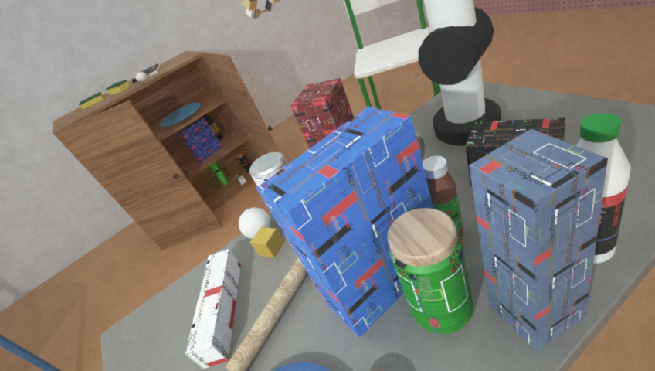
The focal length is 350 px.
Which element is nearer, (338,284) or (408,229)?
(408,229)

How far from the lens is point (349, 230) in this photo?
0.37 metres

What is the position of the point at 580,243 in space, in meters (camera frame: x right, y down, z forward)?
(0.207, 0.047, 0.291)

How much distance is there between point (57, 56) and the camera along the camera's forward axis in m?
1.97

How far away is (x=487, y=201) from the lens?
0.30 m

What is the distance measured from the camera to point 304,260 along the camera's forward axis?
1.334 feet

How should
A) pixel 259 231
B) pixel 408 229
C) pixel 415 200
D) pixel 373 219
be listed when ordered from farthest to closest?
pixel 259 231 → pixel 415 200 → pixel 373 219 → pixel 408 229

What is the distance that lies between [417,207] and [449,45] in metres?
0.29

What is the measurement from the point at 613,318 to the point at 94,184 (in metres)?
2.66

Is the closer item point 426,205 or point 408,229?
point 408,229

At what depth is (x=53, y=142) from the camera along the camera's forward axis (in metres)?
2.08

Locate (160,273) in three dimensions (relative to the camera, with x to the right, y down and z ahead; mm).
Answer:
(-903, 478, 1916)

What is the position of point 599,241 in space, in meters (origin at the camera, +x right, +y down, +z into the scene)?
(0.296, 0.061, 0.386)

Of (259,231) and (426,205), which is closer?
(426,205)

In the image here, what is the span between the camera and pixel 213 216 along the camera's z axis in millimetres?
1994

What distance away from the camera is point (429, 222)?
35.7cm

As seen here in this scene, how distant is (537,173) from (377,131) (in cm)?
15.5

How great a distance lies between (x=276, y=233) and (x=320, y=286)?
0.20 meters

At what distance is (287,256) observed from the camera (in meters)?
0.59

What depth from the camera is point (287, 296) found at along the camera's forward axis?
0.51 metres

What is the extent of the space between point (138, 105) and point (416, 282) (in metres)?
2.17

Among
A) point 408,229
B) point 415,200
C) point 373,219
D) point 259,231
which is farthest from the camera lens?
point 259,231

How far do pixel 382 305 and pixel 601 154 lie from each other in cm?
28.3
